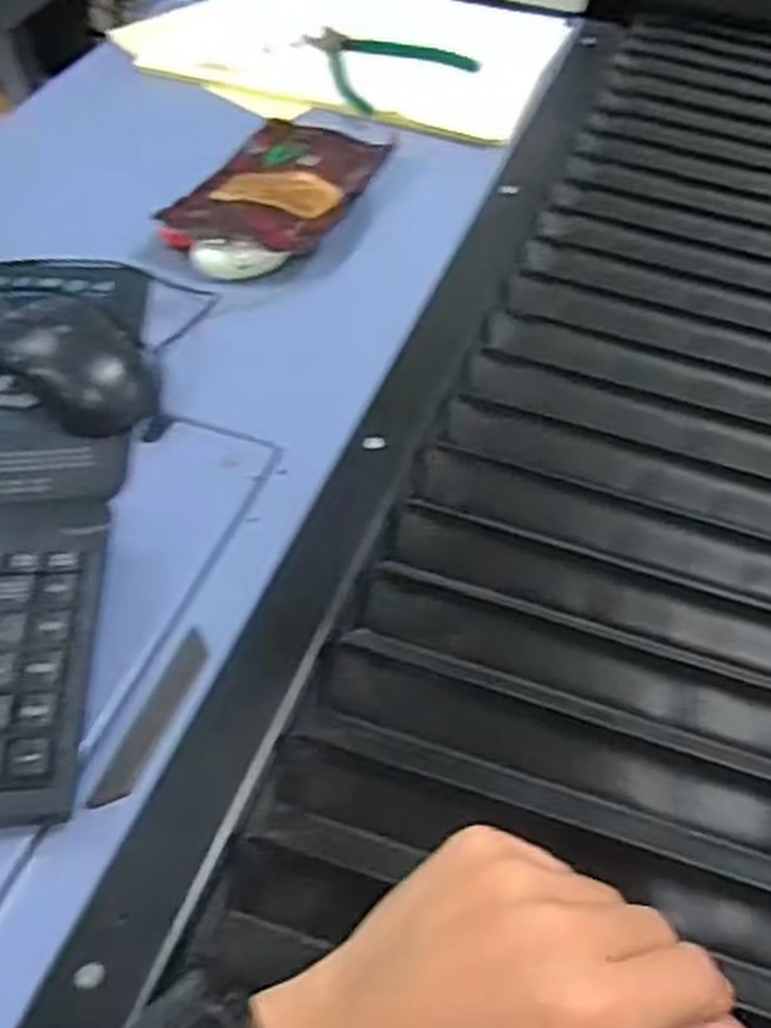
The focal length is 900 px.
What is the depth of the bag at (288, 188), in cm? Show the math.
Edges: (159, 233), (392, 146)
Real size ≈ 17.9 cm
Size in the image = √((392 − 159)² + (233 − 146)²) = 249 px
Depth = focal length × real size ÷ size in the image = 900 × 17.9 ÷ 249 = 64.7 cm
